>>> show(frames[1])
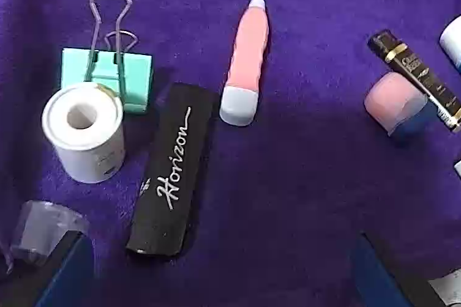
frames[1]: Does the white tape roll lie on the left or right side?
Left.

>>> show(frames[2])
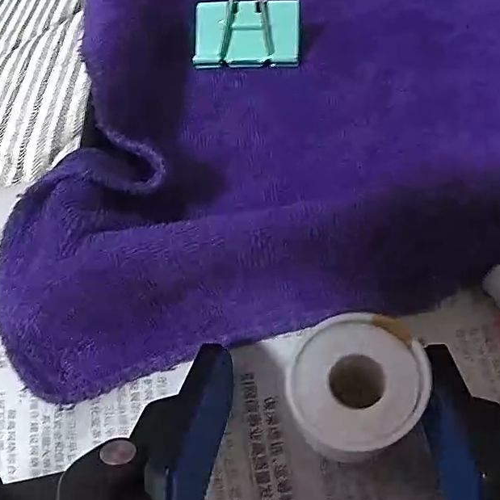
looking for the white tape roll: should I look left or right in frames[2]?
Right.

